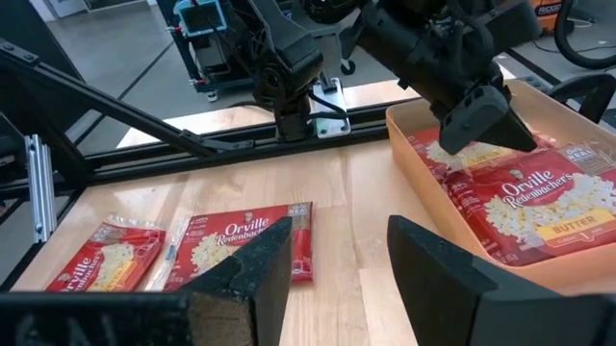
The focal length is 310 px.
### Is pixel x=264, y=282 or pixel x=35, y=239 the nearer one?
The closer one is pixel x=264, y=282.

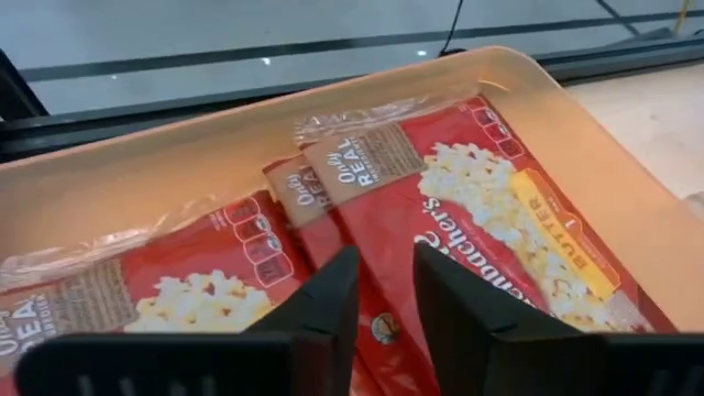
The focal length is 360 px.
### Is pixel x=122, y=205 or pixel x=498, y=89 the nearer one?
The closer one is pixel x=122, y=205.

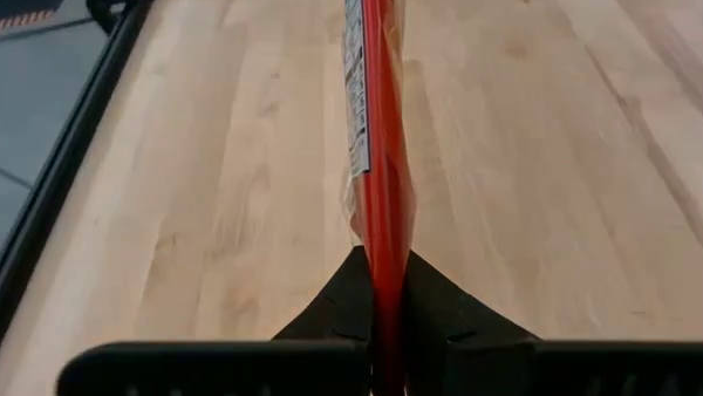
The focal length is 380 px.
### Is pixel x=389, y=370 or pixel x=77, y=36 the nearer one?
The closer one is pixel x=389, y=370.

